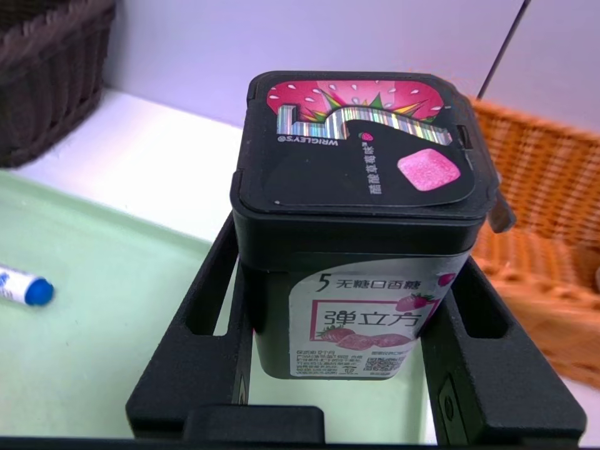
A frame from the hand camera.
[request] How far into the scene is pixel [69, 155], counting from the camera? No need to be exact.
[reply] 33 centimeters
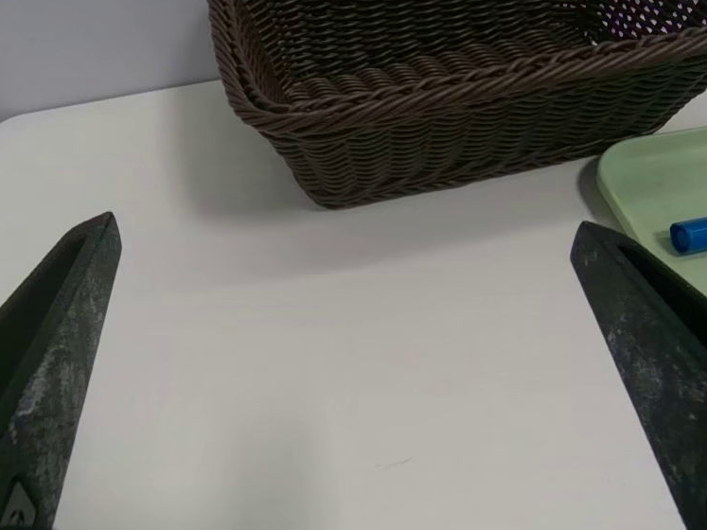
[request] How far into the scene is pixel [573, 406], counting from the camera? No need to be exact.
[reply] 29 centimeters
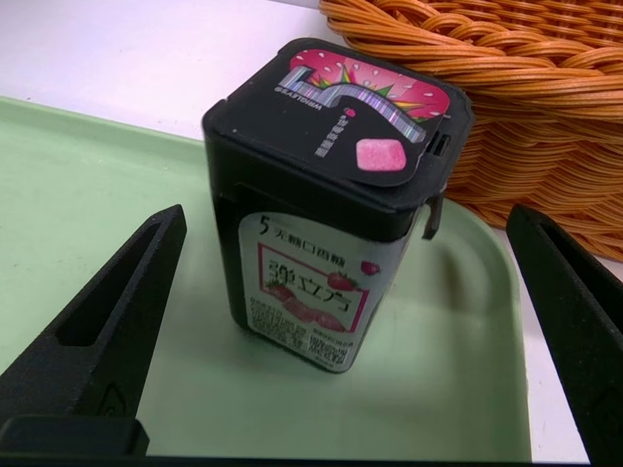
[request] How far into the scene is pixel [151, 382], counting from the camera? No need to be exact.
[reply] 12 centimeters
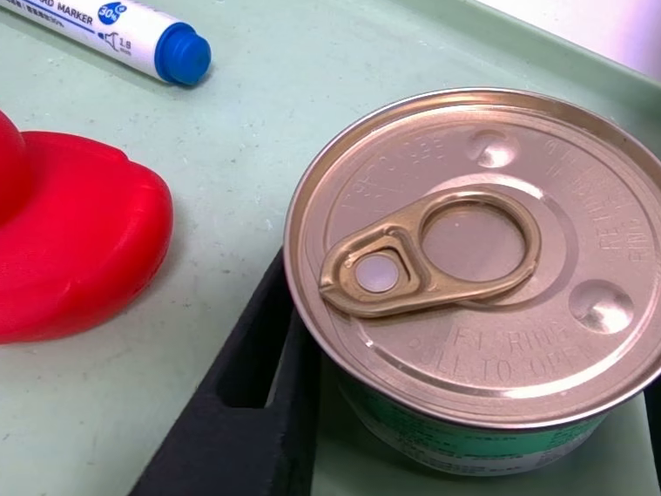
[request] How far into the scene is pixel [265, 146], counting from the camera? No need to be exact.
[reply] 16 centimeters
